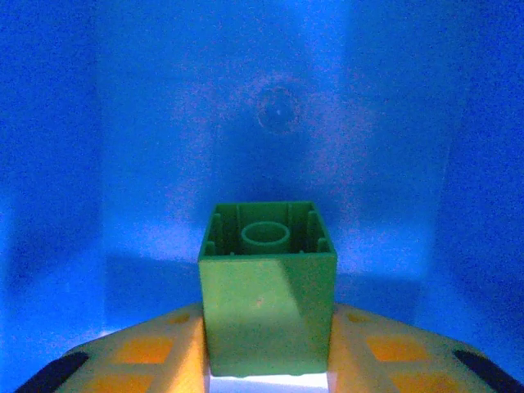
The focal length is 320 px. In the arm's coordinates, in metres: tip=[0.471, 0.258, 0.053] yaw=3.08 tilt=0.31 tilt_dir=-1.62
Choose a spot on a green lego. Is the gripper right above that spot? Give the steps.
Green lego: pixel (266, 286)
Going straight down, the gripper lands at: (267, 318)
Gap right in the image ≈ 0.000 m
Gap up in the image ≈ 0.017 m
Image right, in the arm's axes = (cos(yaw), sin(yaw)) = (cos(3.08), sin(3.08)) = (-0.998, 0.062)
Image up, in the arm's axes = (-sin(yaw), cos(yaw)) = (-0.062, -0.998)
Move = gap right · image right + gap up · image up = 0.000 · (-0.998, 0.062) + 0.017 · (-0.062, -0.998) = (-0.001, -0.017) m
Target = tip + move = (0.471, 0.258) + (-0.001, -0.017) = (0.470, 0.241) m
Distance to move = √((-0.001)² + (-0.017)²) = 0.017 m
Lined up (within 0.02 m)? 0.017 < 0.02, so yes
